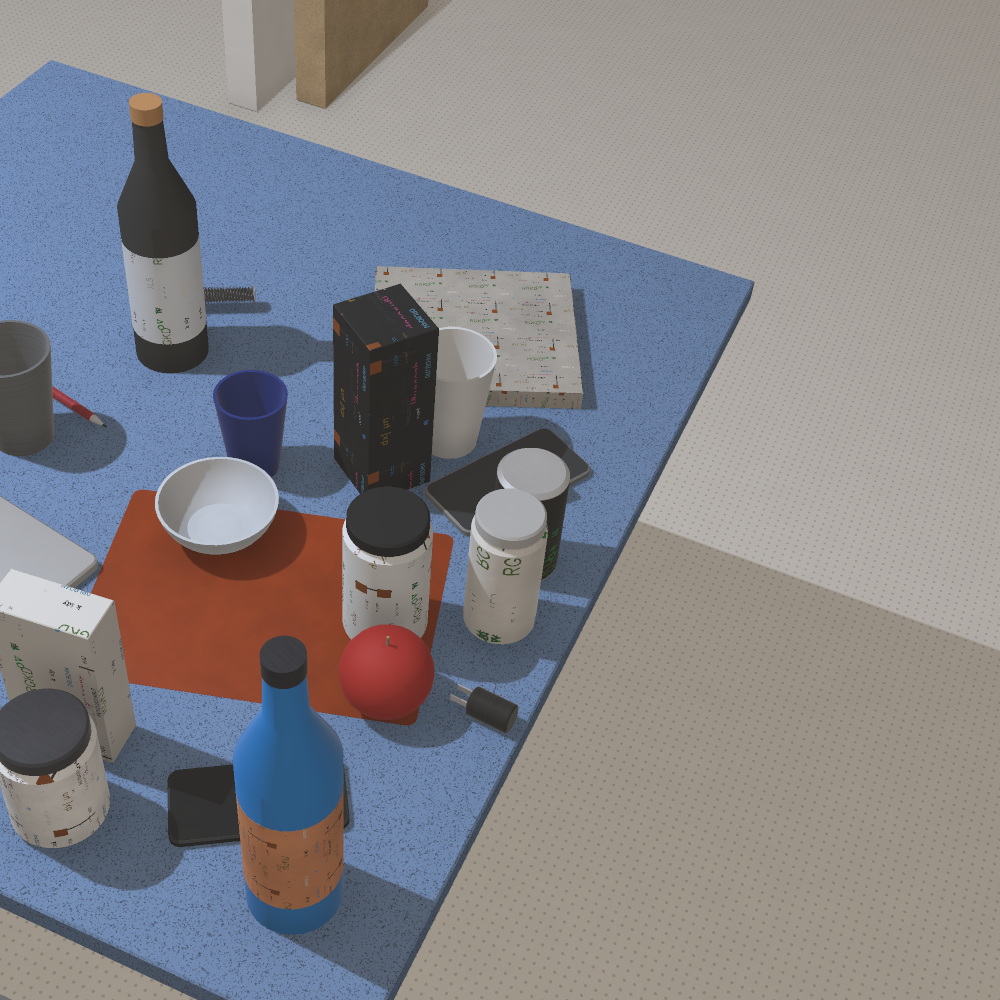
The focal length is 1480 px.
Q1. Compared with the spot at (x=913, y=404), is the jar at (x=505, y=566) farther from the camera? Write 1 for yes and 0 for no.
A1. 0

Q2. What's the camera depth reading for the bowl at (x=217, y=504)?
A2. 4.7 ft.

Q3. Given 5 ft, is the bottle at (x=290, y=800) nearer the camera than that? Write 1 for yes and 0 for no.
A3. 1

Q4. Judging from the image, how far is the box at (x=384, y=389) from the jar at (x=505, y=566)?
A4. 0.7 ft.

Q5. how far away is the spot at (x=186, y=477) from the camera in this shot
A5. 4.6 ft.

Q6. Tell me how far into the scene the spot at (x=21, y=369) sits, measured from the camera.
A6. 4.8 ft.

